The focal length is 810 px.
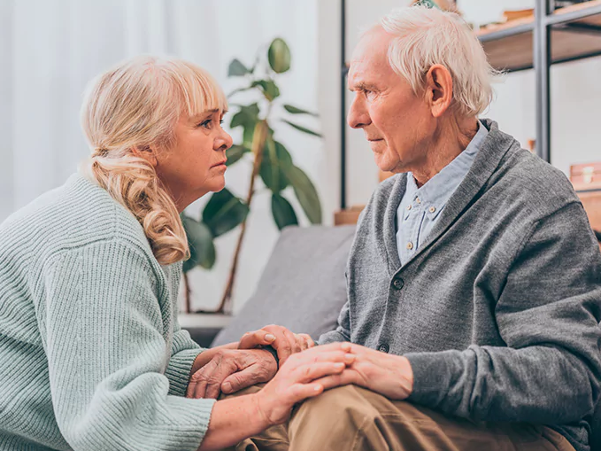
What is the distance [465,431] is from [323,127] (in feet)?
8.93

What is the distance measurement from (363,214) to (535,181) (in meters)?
0.45

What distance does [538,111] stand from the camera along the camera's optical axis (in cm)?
228

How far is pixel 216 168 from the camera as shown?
1.58 metres

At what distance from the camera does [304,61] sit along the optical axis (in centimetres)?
377

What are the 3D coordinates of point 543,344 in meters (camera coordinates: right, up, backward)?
(0.36, -0.18, -1.20)

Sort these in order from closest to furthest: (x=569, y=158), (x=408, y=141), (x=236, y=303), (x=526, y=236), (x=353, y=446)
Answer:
(x=353, y=446), (x=526, y=236), (x=408, y=141), (x=569, y=158), (x=236, y=303)

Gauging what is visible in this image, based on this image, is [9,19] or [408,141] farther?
[9,19]

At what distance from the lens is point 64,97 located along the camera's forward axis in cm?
312

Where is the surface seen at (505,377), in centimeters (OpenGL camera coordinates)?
(29, -22, -116)

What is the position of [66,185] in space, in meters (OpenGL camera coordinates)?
(-0.41, 0.07, -1.41)

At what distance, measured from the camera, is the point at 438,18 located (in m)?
1.54

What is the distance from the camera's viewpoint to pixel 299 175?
3.30 metres

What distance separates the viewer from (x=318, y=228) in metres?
2.61

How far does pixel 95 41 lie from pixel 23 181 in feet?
2.12

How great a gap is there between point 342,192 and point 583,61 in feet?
3.84

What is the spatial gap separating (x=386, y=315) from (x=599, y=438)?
0.42 m

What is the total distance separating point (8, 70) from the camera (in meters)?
3.02

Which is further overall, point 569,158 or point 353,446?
point 569,158

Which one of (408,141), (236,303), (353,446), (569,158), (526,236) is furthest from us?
(236,303)

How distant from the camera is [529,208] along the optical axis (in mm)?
1297

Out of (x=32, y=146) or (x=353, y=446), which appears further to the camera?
(x=32, y=146)

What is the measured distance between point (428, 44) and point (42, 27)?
6.72 ft
